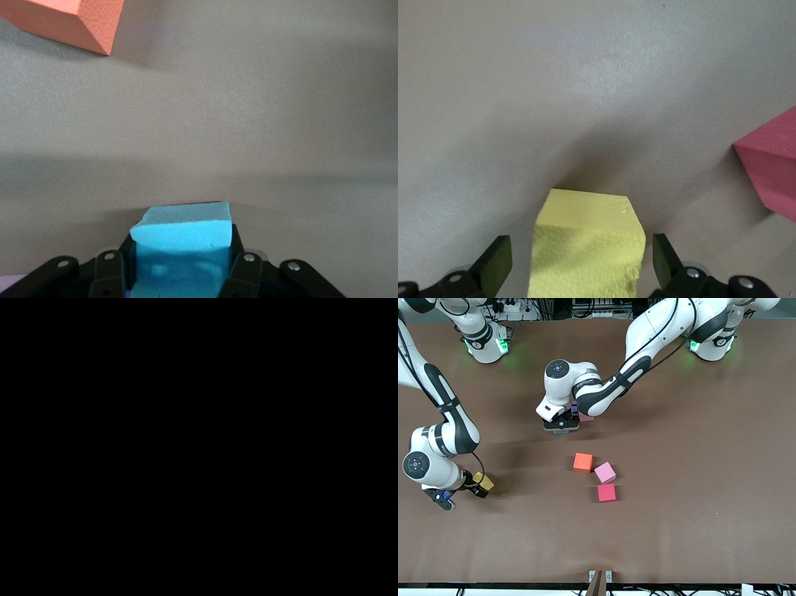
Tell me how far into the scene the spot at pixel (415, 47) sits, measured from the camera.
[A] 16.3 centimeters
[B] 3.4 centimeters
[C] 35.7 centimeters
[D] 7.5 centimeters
A
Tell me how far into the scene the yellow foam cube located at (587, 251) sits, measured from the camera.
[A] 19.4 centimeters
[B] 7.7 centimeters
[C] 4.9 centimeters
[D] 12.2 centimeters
D
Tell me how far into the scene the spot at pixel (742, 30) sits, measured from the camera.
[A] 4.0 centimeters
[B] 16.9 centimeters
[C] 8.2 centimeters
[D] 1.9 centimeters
B
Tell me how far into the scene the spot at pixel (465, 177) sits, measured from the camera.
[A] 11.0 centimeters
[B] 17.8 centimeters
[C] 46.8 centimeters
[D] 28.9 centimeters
B
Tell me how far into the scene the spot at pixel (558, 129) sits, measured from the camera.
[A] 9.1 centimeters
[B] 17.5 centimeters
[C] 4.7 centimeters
B
